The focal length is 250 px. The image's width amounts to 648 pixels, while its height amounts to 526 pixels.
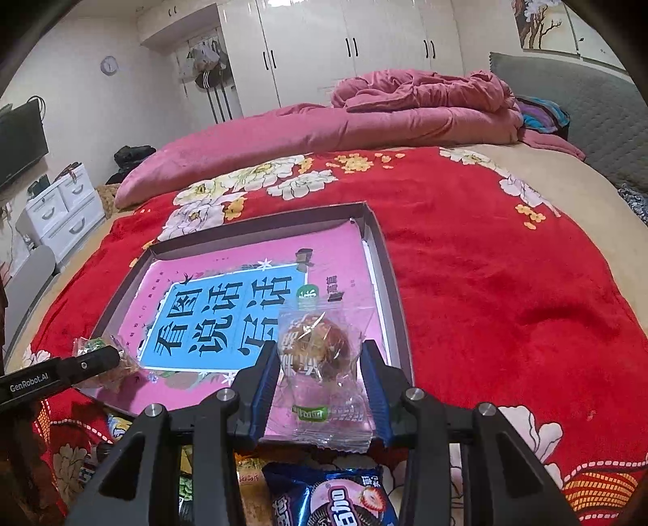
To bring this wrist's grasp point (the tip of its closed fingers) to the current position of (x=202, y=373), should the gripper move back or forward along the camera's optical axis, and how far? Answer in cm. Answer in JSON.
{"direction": "forward", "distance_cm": 4.0}

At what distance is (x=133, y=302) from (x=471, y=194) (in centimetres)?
45.9

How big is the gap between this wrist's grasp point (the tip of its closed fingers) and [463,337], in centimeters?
10.2

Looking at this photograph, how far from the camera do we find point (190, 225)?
35.4 centimetres

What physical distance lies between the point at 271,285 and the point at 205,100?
340.4 cm

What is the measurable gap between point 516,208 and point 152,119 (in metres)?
3.096

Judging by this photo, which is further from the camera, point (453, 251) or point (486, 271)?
point (453, 251)

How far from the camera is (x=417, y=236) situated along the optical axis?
0.761ft

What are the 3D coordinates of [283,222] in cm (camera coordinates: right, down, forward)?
(-4.3, -6.9, 27.4)

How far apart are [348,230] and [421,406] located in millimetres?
213

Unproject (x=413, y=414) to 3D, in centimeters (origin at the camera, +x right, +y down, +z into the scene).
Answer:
(2.9, 4.1, 6.7)

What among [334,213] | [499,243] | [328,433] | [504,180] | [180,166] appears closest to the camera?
[328,433]

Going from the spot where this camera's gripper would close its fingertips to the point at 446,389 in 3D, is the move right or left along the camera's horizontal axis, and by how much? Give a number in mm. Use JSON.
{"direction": "right", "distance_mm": 76}

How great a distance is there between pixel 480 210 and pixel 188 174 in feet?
2.047

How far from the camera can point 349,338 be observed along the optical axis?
112mm

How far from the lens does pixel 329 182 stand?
0.331m

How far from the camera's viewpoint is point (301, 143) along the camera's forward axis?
1.689 feet

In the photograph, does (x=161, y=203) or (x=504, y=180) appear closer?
(x=504, y=180)

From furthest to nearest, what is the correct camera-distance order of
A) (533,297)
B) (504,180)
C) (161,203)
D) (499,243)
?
(161,203)
(504,180)
(499,243)
(533,297)

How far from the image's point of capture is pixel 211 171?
0.518m

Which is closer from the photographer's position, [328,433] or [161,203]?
[328,433]

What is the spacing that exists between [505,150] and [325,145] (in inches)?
22.57

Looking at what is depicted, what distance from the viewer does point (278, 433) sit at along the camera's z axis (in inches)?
4.09

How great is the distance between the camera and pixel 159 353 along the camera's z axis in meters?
0.190

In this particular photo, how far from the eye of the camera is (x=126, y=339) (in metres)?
0.208

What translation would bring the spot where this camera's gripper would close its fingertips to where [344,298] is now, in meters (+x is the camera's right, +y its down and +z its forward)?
(0.018, -0.025, 0.072)

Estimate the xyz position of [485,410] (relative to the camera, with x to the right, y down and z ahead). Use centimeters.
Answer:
(5.5, 4.2, 6.2)
